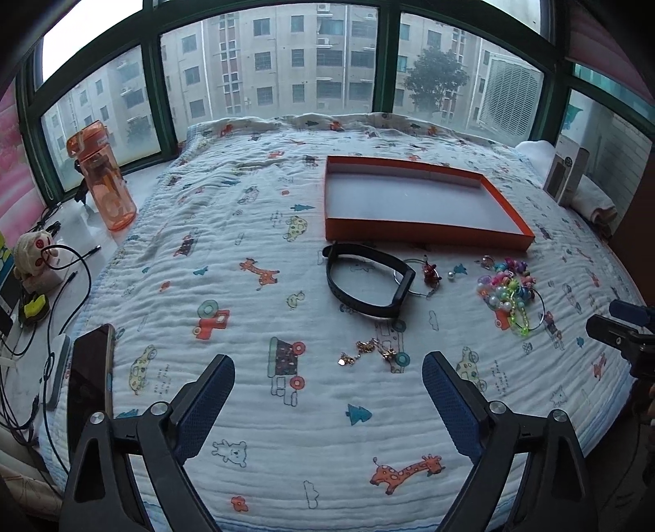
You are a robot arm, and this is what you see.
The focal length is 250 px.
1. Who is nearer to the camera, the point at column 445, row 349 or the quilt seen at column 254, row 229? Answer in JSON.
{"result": "point at column 445, row 349"}
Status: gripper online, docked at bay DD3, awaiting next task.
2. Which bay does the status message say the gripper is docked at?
The gripper is docked at bay DD3.
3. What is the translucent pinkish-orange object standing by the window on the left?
A drink bottle
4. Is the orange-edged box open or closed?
Open
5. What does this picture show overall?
A robot gripper's view of a patterned quilt by a window, with an open box, a black wristband and some beaded jewellery lying on it.
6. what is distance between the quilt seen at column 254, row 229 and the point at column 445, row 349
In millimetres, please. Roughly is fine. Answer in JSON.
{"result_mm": 254}
